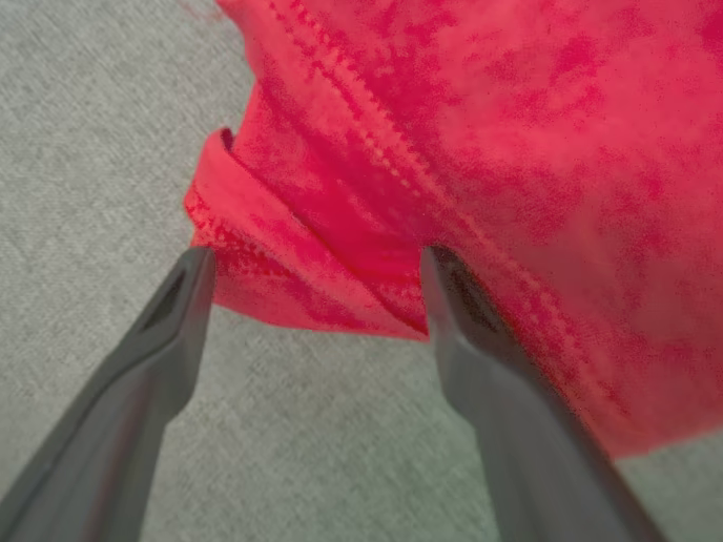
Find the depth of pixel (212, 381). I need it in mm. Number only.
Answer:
123
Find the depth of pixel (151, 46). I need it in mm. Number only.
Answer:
120
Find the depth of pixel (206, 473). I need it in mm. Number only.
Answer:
124
